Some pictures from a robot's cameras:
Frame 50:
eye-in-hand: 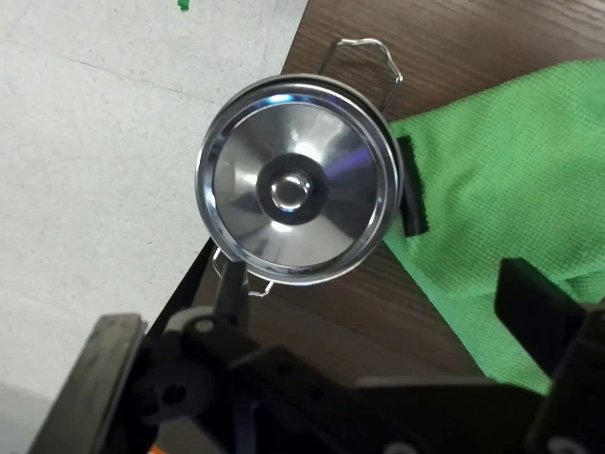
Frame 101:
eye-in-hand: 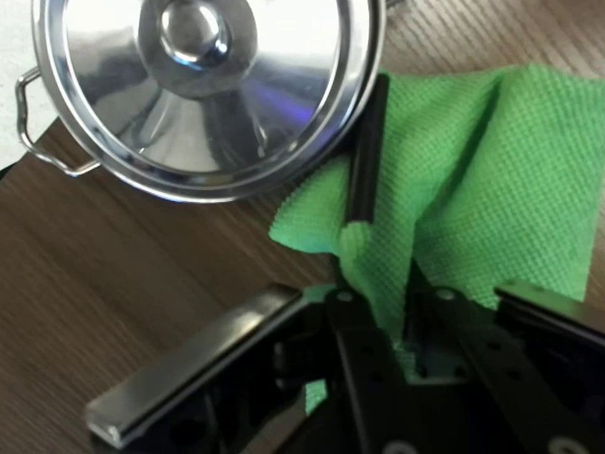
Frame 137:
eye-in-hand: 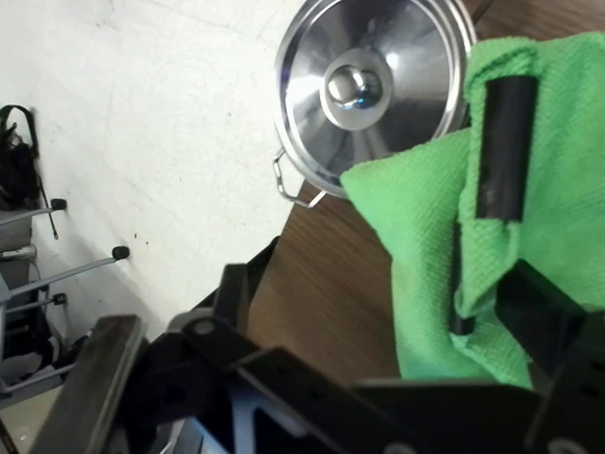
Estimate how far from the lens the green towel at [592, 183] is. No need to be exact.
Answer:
The depth of the green towel at [592, 183] is 15 centimetres.
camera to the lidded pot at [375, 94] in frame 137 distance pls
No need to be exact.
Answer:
In camera coordinates, the lidded pot at [375, 94] in frame 137 has a depth of 20 centimetres.
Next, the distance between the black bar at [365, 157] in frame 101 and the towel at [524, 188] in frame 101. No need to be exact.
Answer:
The distance from the black bar at [365, 157] in frame 101 to the towel at [524, 188] in frame 101 is 5 centimetres.
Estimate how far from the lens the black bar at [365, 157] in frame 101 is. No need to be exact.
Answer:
By my estimate, the black bar at [365, 157] in frame 101 is 14 centimetres from the camera.
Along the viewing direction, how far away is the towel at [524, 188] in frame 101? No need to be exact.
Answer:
The camera sees the towel at [524, 188] in frame 101 at a depth of 15 centimetres.
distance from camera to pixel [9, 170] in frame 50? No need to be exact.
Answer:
In camera coordinates, pixel [9, 170] in frame 50 has a depth of 115 centimetres.
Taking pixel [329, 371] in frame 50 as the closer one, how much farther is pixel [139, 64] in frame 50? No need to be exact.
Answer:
The difference in camera distance, pixel [139, 64] in frame 50 minus pixel [329, 371] in frame 50, is 74 centimetres.
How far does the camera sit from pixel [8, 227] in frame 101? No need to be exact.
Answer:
From where the picture was taken, pixel [8, 227] in frame 101 is about 19 centimetres away.
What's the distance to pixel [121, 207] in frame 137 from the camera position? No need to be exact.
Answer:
Pixel [121, 207] in frame 137 is at a depth of 181 centimetres.
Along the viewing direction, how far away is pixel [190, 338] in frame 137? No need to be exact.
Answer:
From where the picture was taken, pixel [190, 338] in frame 137 is about 11 centimetres away.
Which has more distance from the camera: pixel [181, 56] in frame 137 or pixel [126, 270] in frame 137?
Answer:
Between pixel [126, 270] in frame 137 and pixel [181, 56] in frame 137, the object deeper in the scene is pixel [126, 270] in frame 137.
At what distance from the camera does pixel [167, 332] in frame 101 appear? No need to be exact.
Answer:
By my estimate, pixel [167, 332] in frame 101 is 20 centimetres from the camera.
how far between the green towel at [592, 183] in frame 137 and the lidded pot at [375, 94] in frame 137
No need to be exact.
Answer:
The distance from the green towel at [592, 183] in frame 137 to the lidded pot at [375, 94] in frame 137 is 9 centimetres.
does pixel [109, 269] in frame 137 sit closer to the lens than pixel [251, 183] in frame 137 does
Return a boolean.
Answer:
false
